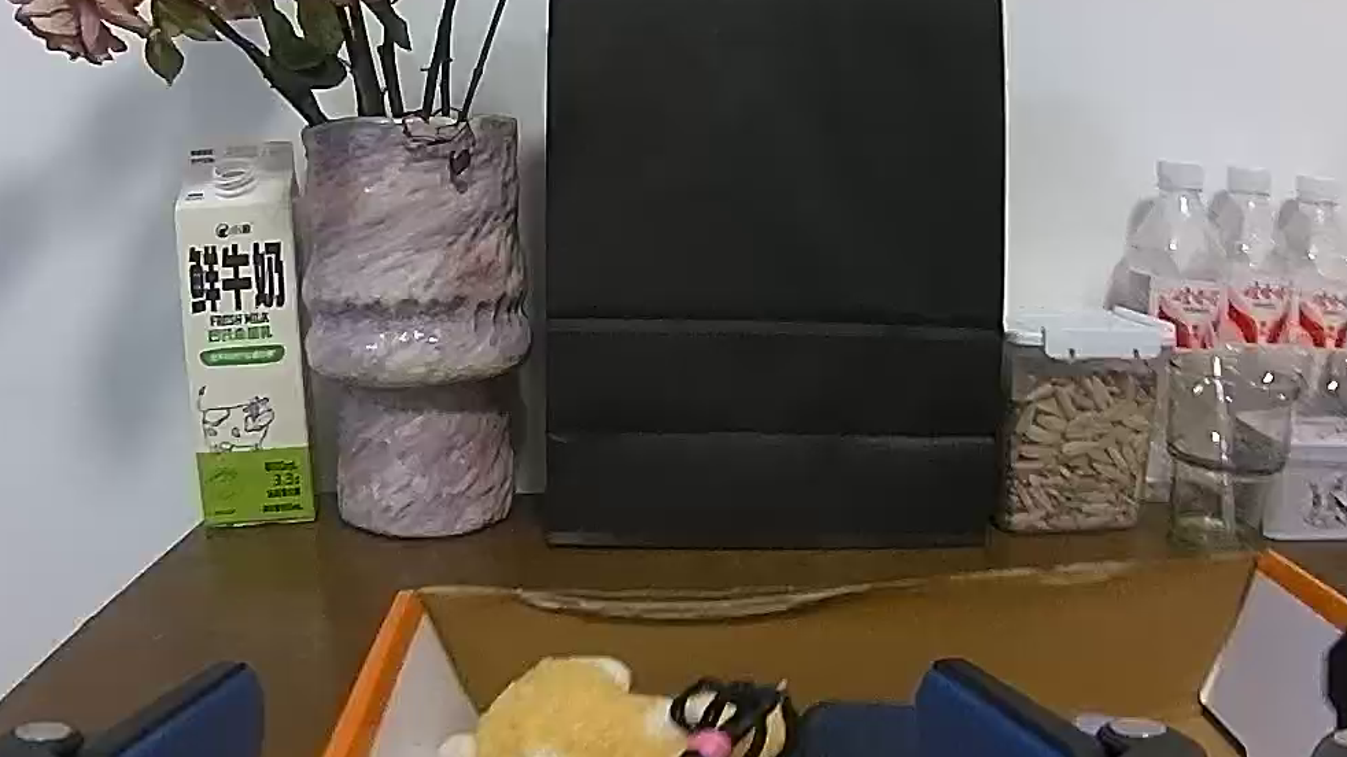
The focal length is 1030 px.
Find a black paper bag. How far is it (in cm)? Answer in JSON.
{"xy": [770, 254], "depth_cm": 54.7}
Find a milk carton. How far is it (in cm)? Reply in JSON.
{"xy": [246, 335], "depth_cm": 59.1}
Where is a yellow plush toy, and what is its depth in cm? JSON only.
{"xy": [565, 711], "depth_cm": 29.5}
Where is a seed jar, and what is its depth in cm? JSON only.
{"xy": [1078, 421], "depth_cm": 55.5}
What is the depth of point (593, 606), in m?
0.34
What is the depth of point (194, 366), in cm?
59.0
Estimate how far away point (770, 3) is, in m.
0.52
